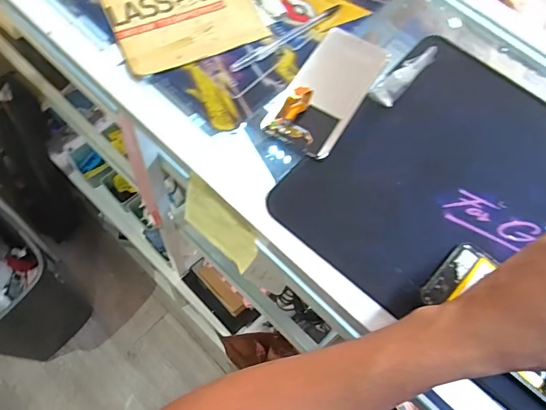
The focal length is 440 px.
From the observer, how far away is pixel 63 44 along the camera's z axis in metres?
0.479

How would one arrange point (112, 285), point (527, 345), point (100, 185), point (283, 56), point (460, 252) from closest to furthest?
point (527, 345)
point (460, 252)
point (283, 56)
point (100, 185)
point (112, 285)

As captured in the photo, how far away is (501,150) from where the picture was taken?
454mm

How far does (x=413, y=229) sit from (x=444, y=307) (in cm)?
12.7

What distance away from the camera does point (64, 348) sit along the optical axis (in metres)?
1.279

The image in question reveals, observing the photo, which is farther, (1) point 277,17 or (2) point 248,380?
(1) point 277,17

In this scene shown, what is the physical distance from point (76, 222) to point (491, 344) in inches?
55.16

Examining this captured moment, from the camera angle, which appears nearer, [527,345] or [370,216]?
[527,345]

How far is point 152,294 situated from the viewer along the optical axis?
1398 mm

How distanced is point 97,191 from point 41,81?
0.324 metres

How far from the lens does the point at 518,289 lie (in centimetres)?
28.7

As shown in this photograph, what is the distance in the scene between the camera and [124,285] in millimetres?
1378

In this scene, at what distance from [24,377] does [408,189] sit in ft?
4.306

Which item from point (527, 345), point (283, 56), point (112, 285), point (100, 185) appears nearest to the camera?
point (527, 345)

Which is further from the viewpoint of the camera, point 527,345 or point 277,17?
point 277,17

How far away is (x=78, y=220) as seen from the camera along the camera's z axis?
142.8 cm

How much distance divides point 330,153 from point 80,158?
991mm

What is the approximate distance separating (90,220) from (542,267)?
4.597ft

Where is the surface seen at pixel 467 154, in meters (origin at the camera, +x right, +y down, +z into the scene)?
(0.186, -0.045, 0.455)

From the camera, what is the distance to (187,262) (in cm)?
111.7

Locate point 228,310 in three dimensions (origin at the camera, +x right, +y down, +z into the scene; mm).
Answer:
(-118, 274, 1085)

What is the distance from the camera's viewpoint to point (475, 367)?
0.924 ft

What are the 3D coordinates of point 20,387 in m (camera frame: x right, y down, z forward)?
(-0.776, 0.561, 1.220)
